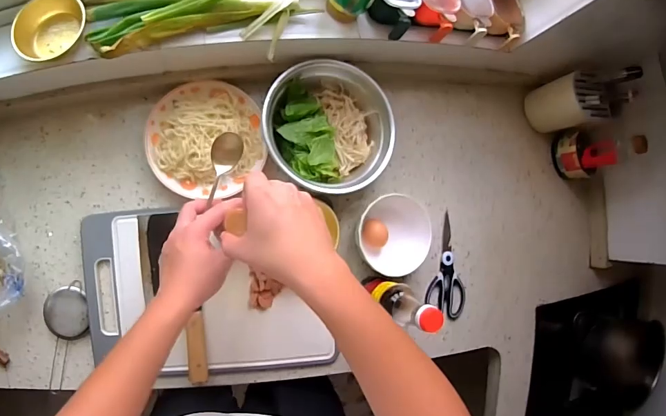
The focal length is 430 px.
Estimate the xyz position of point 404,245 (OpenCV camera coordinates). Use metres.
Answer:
(0.126, 0.063, 0.738)

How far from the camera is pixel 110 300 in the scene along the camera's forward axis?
0.641 metres

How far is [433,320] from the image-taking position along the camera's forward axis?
533 millimetres

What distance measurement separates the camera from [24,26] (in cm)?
47.6

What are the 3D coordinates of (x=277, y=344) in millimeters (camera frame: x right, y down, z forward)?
(-89, 235, 710)

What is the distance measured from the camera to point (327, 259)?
39.5cm

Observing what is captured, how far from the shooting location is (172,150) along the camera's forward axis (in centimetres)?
65.0

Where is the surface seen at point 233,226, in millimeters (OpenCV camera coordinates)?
(-109, 20, 458)

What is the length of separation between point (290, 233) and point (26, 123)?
23.04 inches

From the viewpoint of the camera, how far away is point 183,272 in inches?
17.60

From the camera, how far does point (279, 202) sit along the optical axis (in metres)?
0.406

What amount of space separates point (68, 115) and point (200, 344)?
0.472 metres

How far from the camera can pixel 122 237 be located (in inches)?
25.50

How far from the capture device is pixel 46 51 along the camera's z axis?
1.651 feet

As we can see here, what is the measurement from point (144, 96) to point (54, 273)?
0.355 metres
